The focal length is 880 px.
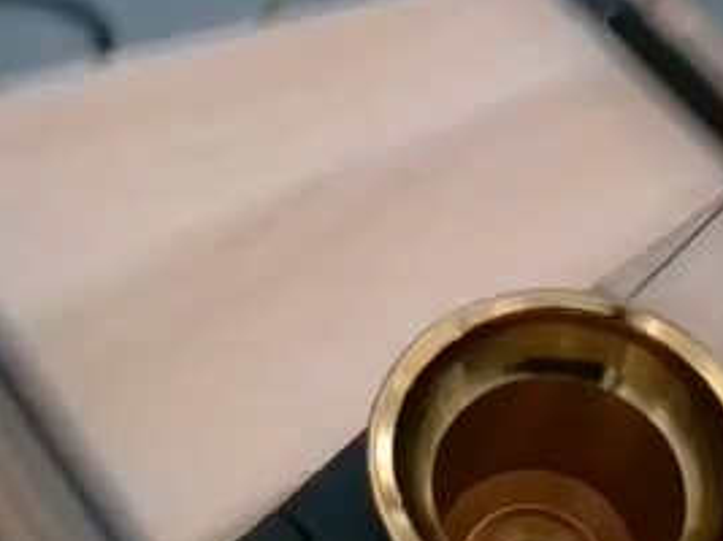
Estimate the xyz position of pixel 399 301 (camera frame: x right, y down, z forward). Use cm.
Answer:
(1.6, 1.3, 36.0)

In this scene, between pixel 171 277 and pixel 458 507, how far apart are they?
0.252 metres

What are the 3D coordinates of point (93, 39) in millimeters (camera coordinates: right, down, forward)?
(-531, -463, 1802)

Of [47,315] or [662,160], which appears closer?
[47,315]

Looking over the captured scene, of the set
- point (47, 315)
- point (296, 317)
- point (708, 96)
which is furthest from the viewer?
point (708, 96)

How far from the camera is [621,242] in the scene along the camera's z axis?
1.402ft

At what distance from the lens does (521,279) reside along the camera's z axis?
1.281 ft

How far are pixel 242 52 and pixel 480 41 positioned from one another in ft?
0.461

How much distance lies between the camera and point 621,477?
3.43 inches

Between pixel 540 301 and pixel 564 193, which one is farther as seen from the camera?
pixel 564 193

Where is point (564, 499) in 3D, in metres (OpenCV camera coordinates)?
(0.022, 0.024, 0.092)

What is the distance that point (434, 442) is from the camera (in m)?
0.084

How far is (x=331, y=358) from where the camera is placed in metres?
0.334

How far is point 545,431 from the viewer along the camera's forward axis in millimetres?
89

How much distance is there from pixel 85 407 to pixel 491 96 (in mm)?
265

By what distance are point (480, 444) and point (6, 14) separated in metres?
1.838

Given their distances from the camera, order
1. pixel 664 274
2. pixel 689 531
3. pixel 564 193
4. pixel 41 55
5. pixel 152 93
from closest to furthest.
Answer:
pixel 689 531 < pixel 152 93 < pixel 564 193 < pixel 664 274 < pixel 41 55

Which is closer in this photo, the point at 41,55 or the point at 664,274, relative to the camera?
the point at 664,274

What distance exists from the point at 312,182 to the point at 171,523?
6.28 inches

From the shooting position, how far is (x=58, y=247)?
32.2 cm

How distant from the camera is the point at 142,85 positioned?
1.247ft

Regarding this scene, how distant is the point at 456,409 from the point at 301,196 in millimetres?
294

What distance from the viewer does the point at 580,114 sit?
0.473 metres
